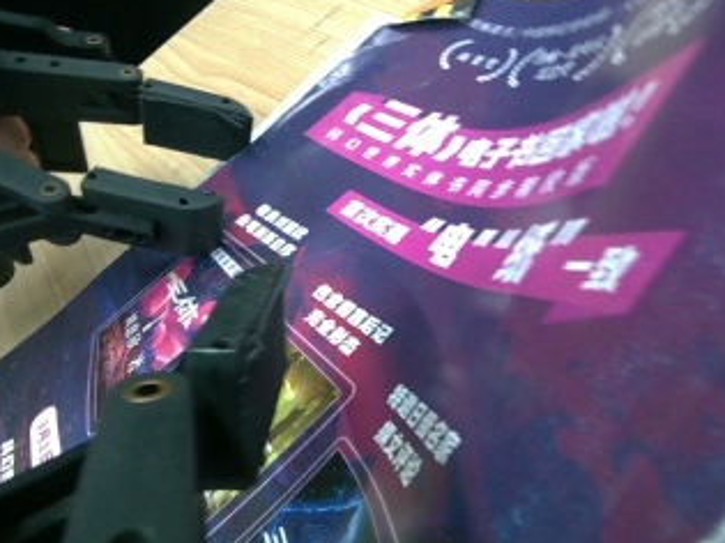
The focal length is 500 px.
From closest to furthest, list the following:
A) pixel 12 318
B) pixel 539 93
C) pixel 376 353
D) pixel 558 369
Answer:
1. pixel 558 369
2. pixel 376 353
3. pixel 539 93
4. pixel 12 318

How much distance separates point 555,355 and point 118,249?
0.21m

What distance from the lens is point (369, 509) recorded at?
0.316 ft

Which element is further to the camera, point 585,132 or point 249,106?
point 249,106

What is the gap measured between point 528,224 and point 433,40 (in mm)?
87

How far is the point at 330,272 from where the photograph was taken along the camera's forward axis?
13.5 centimetres

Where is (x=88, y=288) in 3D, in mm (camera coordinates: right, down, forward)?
(-100, 6, 179)

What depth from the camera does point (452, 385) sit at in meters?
0.10

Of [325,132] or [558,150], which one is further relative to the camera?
[325,132]

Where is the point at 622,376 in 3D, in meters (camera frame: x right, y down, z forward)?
(0.045, 0.018, 0.088)

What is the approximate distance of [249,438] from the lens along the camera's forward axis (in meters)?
0.07

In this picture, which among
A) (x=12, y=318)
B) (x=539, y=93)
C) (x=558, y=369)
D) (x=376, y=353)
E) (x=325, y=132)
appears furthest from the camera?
(x=12, y=318)

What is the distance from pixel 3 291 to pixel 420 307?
10.11 inches

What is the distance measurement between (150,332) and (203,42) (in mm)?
268

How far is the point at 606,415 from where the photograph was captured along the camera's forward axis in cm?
8.6

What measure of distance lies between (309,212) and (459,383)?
7.3cm

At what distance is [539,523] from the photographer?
82mm

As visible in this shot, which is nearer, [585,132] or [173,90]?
[585,132]

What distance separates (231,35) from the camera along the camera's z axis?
1.080 feet

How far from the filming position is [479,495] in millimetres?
89

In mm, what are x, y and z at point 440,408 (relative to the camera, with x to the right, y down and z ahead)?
(16, 28, 101)

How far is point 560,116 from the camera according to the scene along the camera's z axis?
0.13 metres

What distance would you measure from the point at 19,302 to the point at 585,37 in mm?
274
